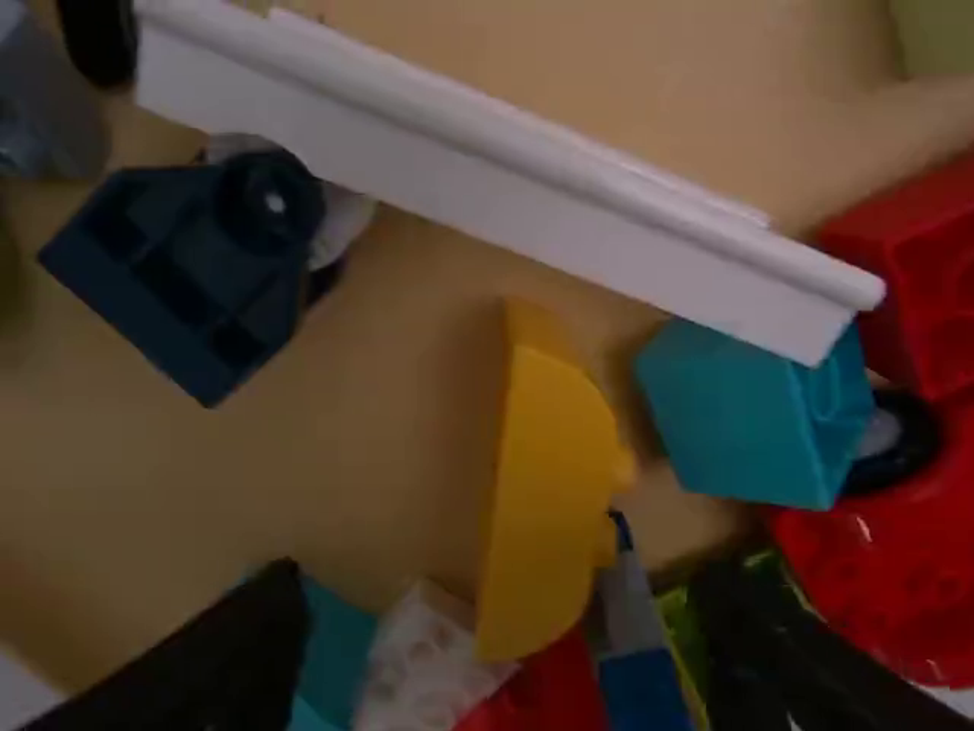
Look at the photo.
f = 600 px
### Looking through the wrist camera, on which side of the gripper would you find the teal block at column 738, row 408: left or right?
right

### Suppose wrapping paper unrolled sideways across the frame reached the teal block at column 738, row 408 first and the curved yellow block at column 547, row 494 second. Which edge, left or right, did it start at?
right

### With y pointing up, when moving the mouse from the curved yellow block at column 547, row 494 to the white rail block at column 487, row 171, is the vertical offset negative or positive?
positive

